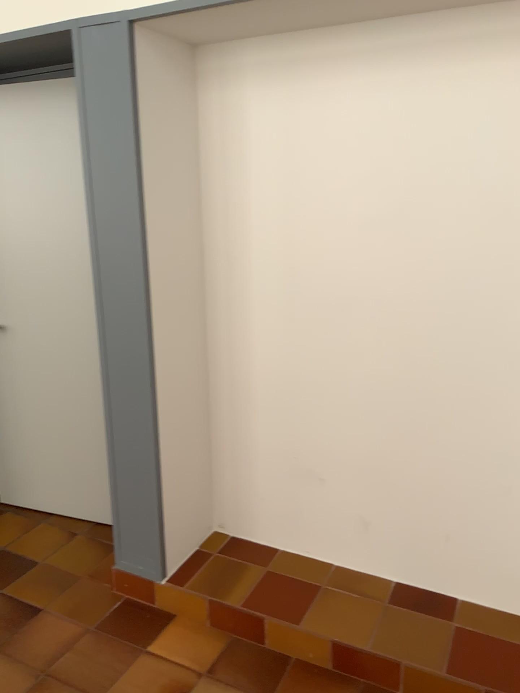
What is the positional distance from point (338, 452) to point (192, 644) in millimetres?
892

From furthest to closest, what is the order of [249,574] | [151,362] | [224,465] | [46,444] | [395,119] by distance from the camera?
[46,444] → [224,465] → [249,574] → [151,362] → [395,119]

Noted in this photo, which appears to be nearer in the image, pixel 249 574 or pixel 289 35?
pixel 289 35

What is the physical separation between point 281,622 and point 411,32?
205 cm

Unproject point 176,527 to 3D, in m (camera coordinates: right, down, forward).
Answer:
(-0.35, 0.81, 2.45)

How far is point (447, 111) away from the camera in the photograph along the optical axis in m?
1.83

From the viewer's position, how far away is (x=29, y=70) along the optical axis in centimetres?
239

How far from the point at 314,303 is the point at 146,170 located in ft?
2.55

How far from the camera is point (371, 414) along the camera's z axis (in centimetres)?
217

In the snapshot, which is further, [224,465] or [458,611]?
[224,465]

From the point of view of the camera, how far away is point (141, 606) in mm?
2289

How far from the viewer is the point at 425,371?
2.05 meters

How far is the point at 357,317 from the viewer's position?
2.11 meters

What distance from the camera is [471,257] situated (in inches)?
74.4

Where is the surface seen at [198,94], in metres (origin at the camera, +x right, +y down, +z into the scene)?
(-0.23, -0.93, 2.19)

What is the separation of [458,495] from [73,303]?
183 centimetres

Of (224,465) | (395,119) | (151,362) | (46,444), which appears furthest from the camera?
(46,444)

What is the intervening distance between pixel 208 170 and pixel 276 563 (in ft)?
5.34

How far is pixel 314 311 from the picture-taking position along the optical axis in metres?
2.18

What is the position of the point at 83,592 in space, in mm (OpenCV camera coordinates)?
(-725, 1054, 2379)

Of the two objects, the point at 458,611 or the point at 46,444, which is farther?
the point at 46,444

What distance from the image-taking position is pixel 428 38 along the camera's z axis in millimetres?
1807

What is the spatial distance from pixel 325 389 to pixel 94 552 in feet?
4.46
